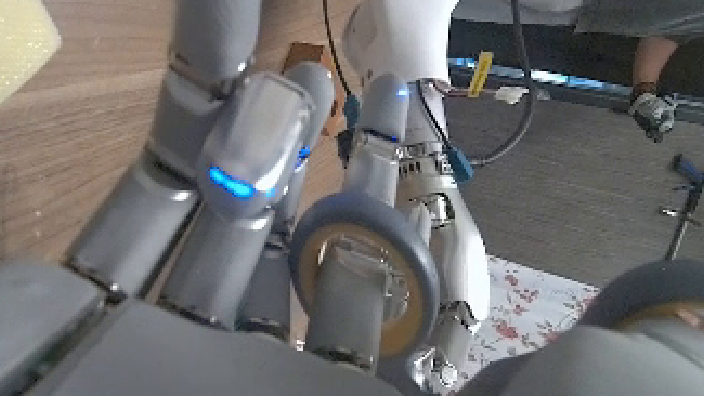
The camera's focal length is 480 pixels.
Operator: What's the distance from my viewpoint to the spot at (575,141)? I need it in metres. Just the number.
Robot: 2.01
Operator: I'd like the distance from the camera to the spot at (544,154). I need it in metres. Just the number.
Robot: 2.05
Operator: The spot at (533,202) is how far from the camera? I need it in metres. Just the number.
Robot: 2.11
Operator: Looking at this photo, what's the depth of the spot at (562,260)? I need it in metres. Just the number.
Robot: 2.14
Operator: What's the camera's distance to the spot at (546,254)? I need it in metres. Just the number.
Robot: 2.15
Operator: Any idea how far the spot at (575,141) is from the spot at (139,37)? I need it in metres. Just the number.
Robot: 1.98
